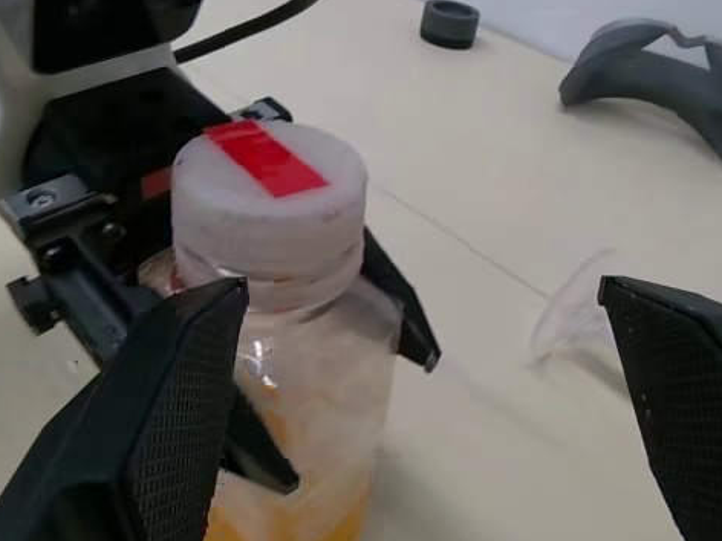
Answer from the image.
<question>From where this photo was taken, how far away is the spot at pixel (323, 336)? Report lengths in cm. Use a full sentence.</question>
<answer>In this image, the depth of the spot at pixel (323, 336) is roughly 12.9 centimeters.</answer>
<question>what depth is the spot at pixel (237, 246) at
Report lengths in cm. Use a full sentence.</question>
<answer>From the viewpoint of this photo, the spot at pixel (237, 246) is 11.4 centimeters away.</answer>
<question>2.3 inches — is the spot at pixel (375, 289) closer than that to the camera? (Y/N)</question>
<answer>N.</answer>
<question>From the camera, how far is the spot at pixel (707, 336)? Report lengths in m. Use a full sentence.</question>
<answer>The z-distance from the camera to the spot at pixel (707, 336) is 0.074 meters.</answer>
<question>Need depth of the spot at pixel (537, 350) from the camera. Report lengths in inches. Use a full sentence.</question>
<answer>Along the camera's viewing axis, the spot at pixel (537, 350) is 13.2 inches out.</answer>
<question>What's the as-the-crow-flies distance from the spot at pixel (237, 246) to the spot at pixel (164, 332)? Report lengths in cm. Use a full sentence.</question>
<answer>The direct distance between the spot at pixel (237, 246) and the spot at pixel (164, 332) works out to 3.9 centimeters.</answer>
